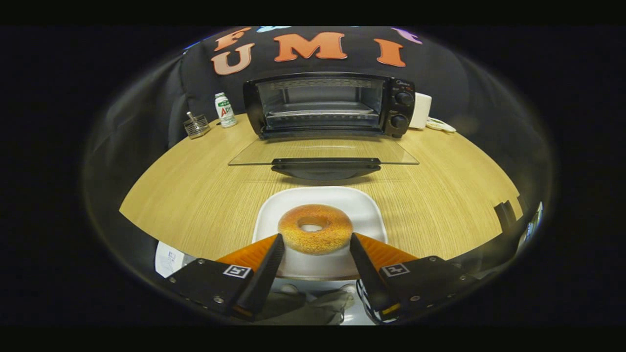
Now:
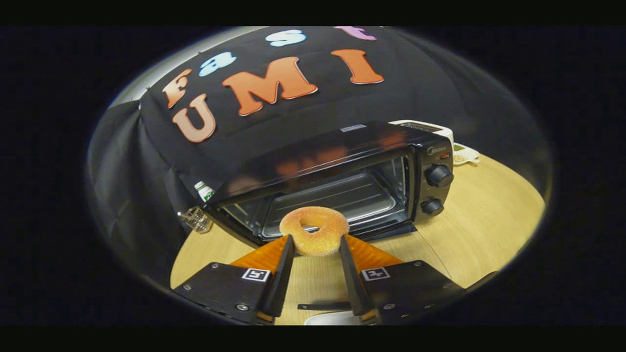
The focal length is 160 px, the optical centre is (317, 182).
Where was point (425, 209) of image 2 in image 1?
[393, 121]
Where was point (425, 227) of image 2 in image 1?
[391, 140]
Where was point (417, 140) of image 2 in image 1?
[395, 75]
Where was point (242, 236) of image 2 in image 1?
[255, 109]
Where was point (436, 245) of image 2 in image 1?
[398, 150]
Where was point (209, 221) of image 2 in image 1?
[208, 126]
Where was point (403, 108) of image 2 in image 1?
hidden
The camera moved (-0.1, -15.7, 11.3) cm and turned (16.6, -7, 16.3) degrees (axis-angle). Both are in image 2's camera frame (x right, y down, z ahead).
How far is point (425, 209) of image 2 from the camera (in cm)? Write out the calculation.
Same point in image 1: (393, 121)
Lens distortion: too large to triangulate
Depth ≈ 19.9 cm
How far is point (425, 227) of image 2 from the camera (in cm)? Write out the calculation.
Same point in image 1: (391, 140)
Lens distortion: too large to triangulate
Depth ≈ 22.9 cm
